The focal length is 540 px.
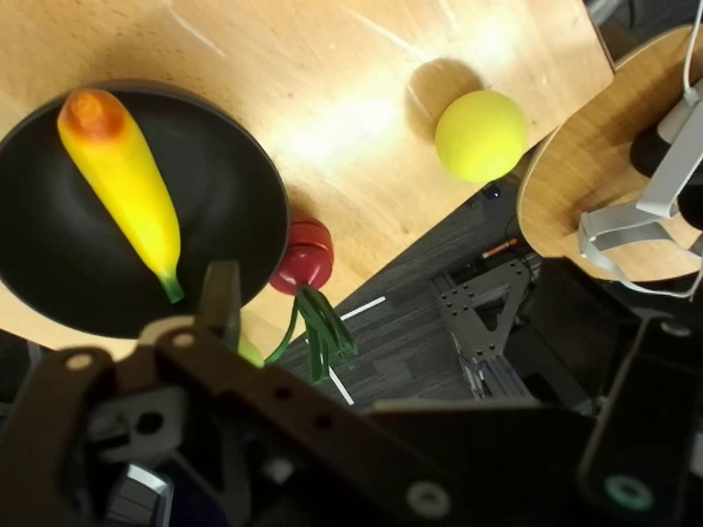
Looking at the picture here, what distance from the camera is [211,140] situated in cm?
33.0

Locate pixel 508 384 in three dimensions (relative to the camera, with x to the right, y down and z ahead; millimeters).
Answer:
(439, 342, 1551)

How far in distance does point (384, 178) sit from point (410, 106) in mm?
58

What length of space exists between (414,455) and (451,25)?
33.4cm

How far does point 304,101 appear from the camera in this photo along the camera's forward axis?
35.0 cm

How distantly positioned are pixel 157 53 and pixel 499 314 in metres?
1.476

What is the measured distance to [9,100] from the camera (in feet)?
0.957

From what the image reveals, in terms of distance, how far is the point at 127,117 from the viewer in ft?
0.774

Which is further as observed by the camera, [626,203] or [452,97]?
[626,203]

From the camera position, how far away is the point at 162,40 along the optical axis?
0.980 feet

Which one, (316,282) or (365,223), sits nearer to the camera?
(316,282)

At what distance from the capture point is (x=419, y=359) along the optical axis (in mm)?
2130

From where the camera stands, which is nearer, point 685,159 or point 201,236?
point 201,236

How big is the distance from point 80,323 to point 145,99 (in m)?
0.142

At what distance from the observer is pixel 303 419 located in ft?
0.265

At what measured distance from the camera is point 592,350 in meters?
0.135

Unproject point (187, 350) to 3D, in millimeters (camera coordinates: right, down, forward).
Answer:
(-32, 17, 104)

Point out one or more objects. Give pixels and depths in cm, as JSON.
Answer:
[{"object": "emptier black bowl", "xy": [52, 220], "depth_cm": 31.4}, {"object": "banana", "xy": [127, 190], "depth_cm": 26.5}]
